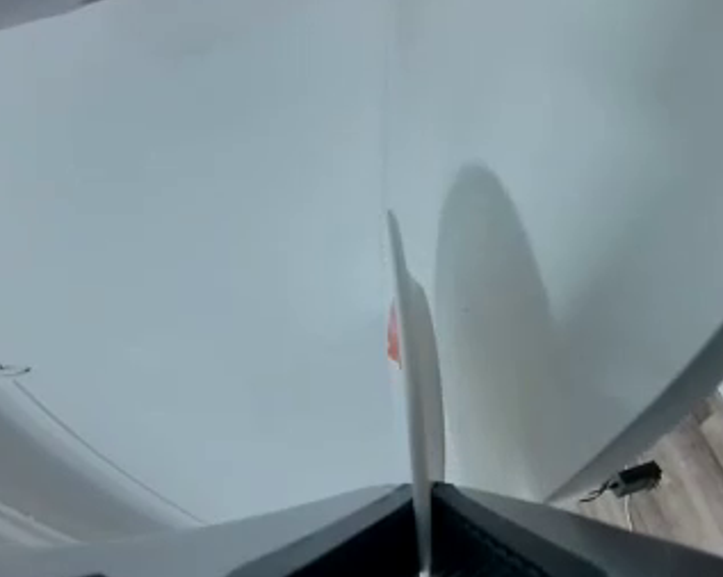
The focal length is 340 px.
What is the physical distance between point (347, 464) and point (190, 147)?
1443 millimetres

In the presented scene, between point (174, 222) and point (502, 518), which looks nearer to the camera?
point (502, 518)

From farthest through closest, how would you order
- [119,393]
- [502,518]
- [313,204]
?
[119,393] → [313,204] → [502,518]

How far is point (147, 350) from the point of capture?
0.936m

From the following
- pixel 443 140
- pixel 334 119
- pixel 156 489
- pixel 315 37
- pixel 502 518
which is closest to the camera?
pixel 502 518

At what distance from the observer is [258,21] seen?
1.505ft

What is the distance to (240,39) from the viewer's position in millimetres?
476

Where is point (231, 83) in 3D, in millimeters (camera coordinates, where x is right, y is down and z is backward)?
(-218, -328, -520)

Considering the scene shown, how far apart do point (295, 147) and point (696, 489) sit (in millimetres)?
1313

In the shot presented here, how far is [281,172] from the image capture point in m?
0.628

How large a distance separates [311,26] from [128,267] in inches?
24.75

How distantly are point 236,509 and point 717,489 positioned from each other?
253.6 centimetres

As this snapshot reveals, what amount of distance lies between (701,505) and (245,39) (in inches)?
58.46

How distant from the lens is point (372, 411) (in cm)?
120.3

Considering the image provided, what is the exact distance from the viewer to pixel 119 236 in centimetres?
69.7

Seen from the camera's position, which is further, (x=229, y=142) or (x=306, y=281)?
(x=306, y=281)

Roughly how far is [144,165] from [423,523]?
731mm

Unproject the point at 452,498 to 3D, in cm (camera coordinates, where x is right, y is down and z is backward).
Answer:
(2.5, 6.1, -8.6)

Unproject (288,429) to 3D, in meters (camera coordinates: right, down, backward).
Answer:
(-0.291, 0.532, -1.266)

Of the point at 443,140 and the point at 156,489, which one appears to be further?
the point at 156,489

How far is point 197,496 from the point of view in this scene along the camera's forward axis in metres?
1.825

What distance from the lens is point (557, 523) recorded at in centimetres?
6.5

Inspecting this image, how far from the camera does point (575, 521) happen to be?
6.3 centimetres
